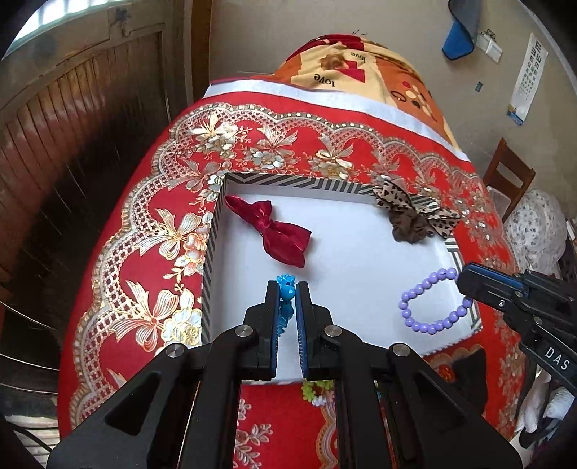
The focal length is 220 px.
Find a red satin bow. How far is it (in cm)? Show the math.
Pixel: (285, 241)
Edges: (227, 195), (303, 253)
Apparent span = sqrt((303 - 227)^2 + (253 - 195)^2) = 96 px
Actual span ≈ 10.0 cm
Distance = focal length * actual span / apparent span = 220 * 10.0 / 96 = 22.9 cm
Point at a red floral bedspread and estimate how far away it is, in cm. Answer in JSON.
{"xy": [139, 302], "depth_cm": 19.0}
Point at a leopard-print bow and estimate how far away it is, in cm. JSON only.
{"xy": [433, 219], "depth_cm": 27.3}
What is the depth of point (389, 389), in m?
0.056
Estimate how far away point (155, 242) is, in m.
0.230
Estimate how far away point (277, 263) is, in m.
0.238
